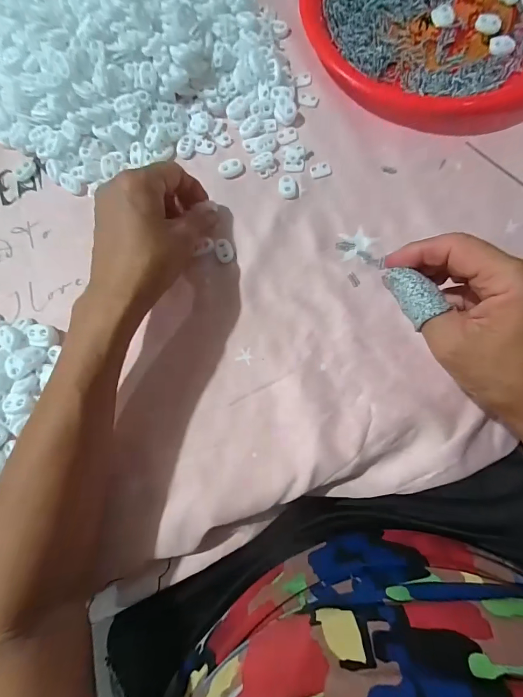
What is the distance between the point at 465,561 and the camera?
246mm

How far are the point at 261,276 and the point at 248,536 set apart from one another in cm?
22.3

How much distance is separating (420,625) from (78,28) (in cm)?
49.2

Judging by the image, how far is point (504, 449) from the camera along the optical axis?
293 millimetres

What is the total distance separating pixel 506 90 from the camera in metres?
0.318

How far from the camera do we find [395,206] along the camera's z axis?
1.046ft

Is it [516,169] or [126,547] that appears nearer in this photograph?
[126,547]

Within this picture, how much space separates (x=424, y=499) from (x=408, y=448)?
2.10 inches

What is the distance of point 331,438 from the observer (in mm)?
280

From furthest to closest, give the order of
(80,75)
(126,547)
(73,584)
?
(80,75)
(126,547)
(73,584)

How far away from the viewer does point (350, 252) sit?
31.3 centimetres

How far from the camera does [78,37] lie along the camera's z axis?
0.303 meters

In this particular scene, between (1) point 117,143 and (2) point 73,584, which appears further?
(1) point 117,143

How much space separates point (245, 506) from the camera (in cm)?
28.1

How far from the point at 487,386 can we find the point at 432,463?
0.099 m

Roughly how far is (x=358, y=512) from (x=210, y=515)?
0.124 metres

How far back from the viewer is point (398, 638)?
18.0 cm

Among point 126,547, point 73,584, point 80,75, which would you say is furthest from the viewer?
point 80,75

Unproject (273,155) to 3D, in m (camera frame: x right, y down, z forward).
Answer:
(0.011, -0.178, 0.329)

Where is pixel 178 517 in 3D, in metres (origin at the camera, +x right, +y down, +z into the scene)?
(-0.064, 0.131, 0.277)

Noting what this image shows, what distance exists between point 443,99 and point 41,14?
1.155 ft

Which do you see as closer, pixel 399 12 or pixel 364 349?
pixel 364 349

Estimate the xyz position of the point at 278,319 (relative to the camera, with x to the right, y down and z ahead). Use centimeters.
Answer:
(1.5, -2.5, 30.5)
